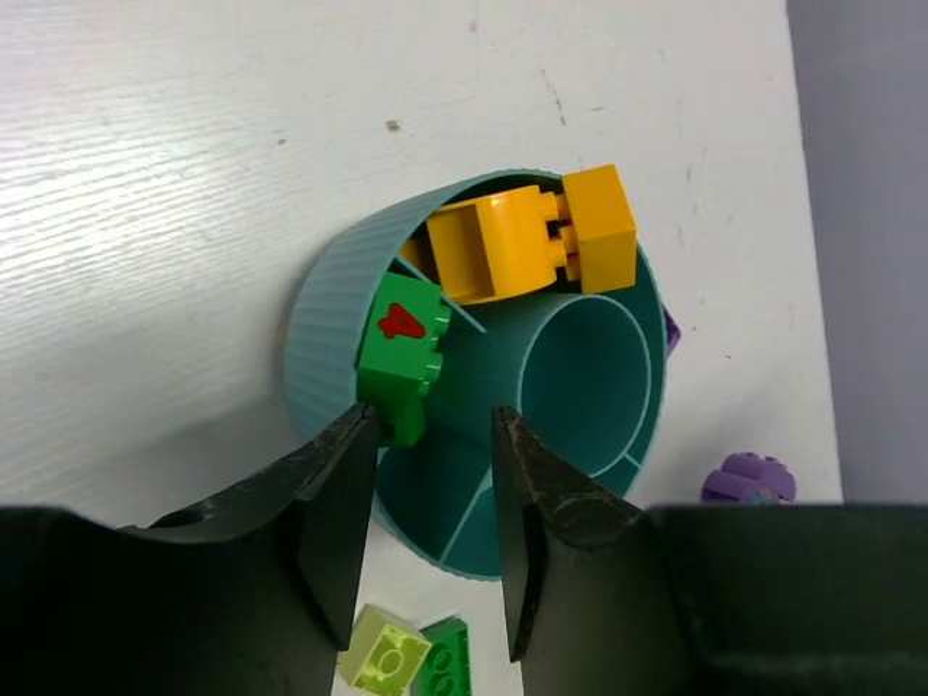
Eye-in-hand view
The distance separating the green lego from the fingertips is 25 millimeters.
